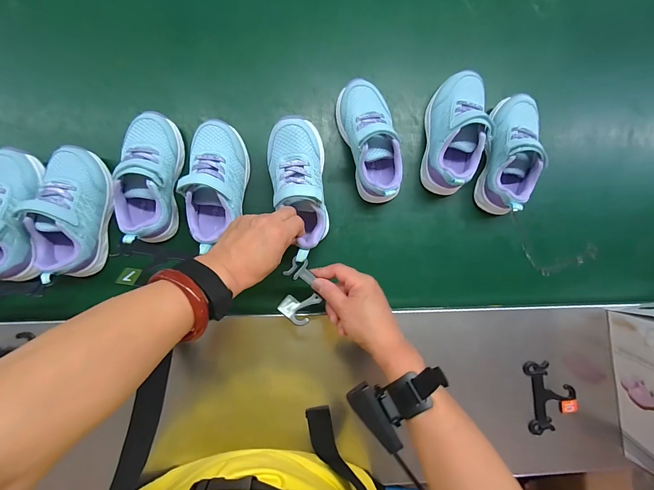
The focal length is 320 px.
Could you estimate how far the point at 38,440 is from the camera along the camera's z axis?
0.176 m

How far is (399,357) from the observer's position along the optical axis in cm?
32.1

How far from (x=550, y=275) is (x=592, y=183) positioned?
0.497 feet

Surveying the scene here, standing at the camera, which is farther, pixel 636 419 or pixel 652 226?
pixel 652 226

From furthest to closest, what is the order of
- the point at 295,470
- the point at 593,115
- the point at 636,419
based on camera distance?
the point at 593,115 → the point at 636,419 → the point at 295,470

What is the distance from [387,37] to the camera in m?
0.462

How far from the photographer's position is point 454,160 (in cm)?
44.9

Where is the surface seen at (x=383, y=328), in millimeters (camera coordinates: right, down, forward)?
(60, 88, 335)

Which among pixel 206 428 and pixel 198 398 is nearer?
pixel 206 428

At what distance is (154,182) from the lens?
14.62 inches

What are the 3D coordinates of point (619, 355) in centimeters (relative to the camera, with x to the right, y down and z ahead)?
(41.2, 15.5, 44.8)

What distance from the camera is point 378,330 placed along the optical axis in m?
0.335

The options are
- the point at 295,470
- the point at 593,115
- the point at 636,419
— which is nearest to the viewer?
the point at 295,470

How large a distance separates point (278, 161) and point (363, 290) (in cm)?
18.4

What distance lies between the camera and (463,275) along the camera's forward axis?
47.0cm

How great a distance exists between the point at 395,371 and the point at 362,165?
0.809ft

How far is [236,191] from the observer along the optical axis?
0.408 metres

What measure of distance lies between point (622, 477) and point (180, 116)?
4.789ft

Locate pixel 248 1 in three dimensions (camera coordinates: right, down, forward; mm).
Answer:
(-108, -337, 439)

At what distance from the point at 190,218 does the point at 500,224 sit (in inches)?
17.12

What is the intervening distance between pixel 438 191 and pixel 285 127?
0.770 feet

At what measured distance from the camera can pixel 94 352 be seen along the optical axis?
0.695 feet

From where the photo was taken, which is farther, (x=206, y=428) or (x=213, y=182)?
(x=206, y=428)
